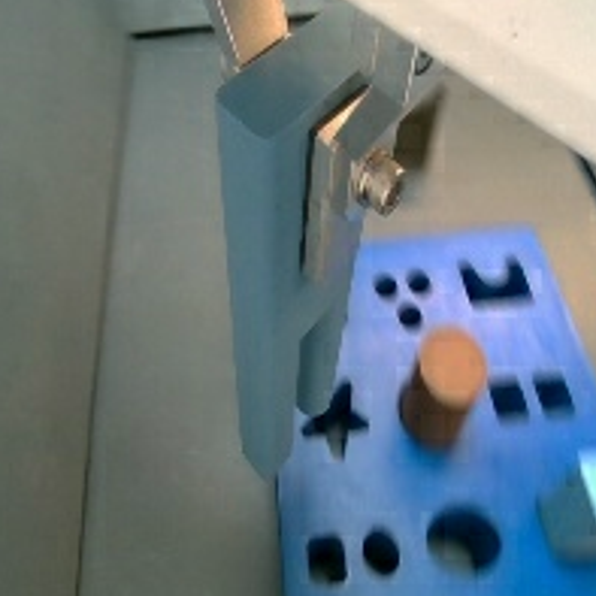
Q: How far away does the point at column 446, row 319 sit from the point where this was shot?
A: 36.2 centimetres
Q: Pick the nearer of the point at column 406, row 310 and the point at column 313, row 497.
A: the point at column 313, row 497
Q: What is the depth value of the point at column 419, row 355?
A: 28.8 centimetres
Q: Which is further into the scene, the point at column 95, row 282 or the point at column 431, row 428?
A: the point at column 95, row 282
